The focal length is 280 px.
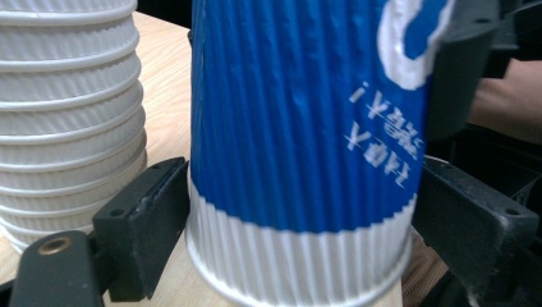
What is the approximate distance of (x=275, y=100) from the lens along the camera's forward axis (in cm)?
4.8

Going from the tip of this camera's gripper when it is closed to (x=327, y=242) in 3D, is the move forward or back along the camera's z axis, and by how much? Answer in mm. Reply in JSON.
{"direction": "back", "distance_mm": 57}

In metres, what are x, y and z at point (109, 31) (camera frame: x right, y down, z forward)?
(-0.063, -0.048, 0.107)

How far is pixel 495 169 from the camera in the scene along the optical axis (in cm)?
34.9

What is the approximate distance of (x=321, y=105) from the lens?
0.154 ft

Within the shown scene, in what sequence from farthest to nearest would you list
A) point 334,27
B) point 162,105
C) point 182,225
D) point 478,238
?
point 162,105 > point 182,225 > point 478,238 > point 334,27

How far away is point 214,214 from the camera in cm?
6.3

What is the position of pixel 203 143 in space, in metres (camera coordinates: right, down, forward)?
(-0.015, -0.002, 0.061)

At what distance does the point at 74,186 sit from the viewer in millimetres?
127

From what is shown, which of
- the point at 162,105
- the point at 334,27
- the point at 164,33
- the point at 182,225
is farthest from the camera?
the point at 164,33

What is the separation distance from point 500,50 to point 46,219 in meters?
0.19

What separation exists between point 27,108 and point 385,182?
11.8 centimetres

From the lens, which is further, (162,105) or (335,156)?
(162,105)

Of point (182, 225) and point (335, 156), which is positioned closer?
point (335, 156)

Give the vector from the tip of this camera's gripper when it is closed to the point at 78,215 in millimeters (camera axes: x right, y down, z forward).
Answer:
(-107, 24, 25)

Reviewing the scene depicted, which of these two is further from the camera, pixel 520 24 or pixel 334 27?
pixel 520 24

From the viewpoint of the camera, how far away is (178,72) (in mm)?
381

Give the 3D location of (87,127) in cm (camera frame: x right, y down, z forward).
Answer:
(-7.7, -1.1, 11.6)

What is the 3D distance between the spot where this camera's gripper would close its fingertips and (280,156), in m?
0.06

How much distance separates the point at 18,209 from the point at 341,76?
0.16 m

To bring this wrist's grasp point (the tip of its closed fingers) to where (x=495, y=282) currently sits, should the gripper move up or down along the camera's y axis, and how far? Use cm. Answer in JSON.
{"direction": "down", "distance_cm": 2.2}

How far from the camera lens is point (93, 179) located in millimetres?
132

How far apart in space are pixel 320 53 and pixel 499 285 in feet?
0.22

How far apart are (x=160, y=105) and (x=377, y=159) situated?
298mm

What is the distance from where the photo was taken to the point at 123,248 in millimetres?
63

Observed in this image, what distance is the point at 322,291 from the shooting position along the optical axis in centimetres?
6.0

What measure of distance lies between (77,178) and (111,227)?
0.08 meters
